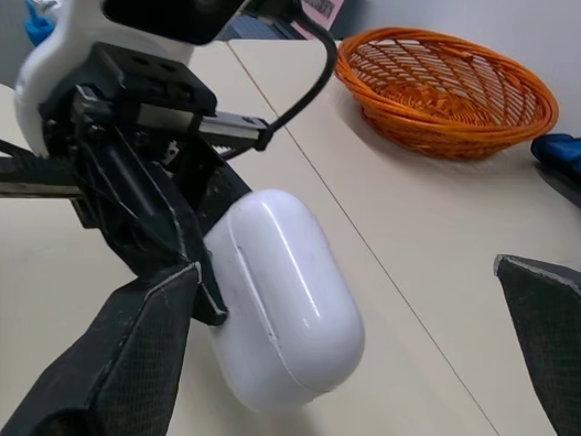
How far is the spot at pixel (341, 57) from me, looking through this camera (inches)? Digits only. 22.2
How far is the case at pixel (286, 296) from me, looking through this camera (inches)? Digits only. 4.1
How far is the spot at pixel (239, 186) from me, looking through this camera (inches)? Digits only. 6.3
How far is the spot at pixel (254, 286) from me, looking through this camera (inches)? Digits only. 4.3
How far is the spot at pixel (540, 275) from me, looking through this camera (inches)? Digits only. 3.2
How far is the spot at pixel (346, 160) from me, looking through this camera (inches)? Digits only. 19.9
What distance separates the spot at pixel (281, 399) from the camera (inches)? Digits only. 4.2
